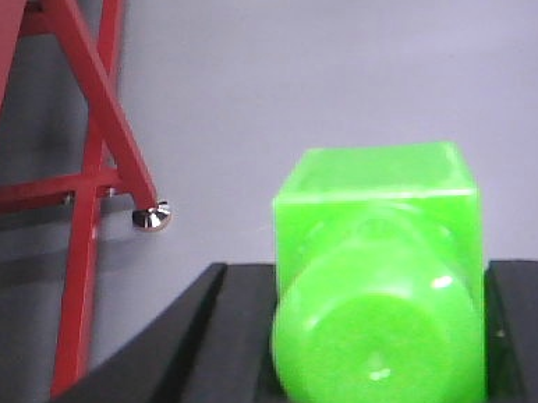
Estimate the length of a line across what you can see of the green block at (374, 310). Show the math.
Physical size ≈ 2.8 cm
Edges: (278, 312), (483, 309)
Apparent size = √((483 − 278)² + (312 − 309)²) = 205 px
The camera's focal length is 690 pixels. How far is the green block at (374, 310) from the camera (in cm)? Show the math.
Depth = focal length × physical size / apparent size = 690 × 2.8 / 205 = 9.4 cm
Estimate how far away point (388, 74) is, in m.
1.746
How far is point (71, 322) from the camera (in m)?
1.142
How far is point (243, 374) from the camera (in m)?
0.088
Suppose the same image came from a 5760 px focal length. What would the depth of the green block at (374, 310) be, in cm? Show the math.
Depth = focal length × physical size / apparent size = 5760 × 2.8 / 205 = 78.7 cm
